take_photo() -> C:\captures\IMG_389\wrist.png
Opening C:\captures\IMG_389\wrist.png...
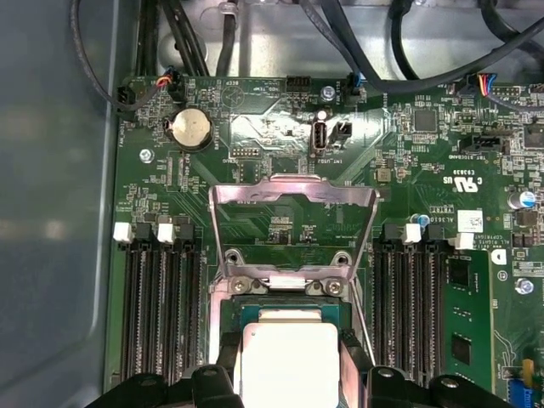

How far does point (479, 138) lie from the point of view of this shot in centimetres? About 16.6 cm.
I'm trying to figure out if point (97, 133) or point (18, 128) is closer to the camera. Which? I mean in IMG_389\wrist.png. Point (18, 128).
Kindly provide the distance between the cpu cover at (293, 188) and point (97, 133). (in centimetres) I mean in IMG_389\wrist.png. About 10.0 cm.
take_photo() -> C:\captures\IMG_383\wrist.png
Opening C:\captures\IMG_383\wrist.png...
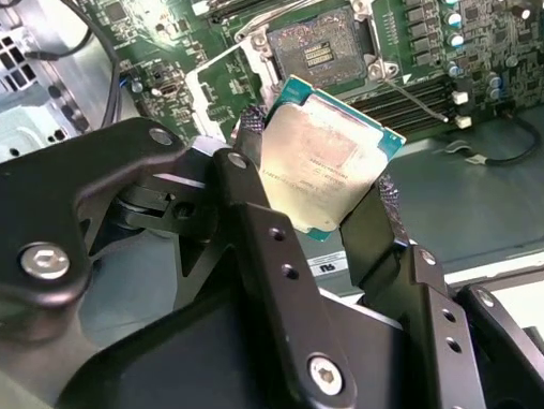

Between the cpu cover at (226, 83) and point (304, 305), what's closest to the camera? Point (304, 305).
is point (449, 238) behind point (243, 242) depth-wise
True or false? True.
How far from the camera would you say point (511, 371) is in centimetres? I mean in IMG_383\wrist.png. About 9.4 cm.
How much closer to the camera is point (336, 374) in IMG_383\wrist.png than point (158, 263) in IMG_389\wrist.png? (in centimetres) 10.3 cm.
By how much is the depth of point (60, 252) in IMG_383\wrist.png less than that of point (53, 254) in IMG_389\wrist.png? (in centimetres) 6.7 cm.
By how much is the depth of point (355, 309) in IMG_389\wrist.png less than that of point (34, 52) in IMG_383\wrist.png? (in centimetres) 14.8 cm.
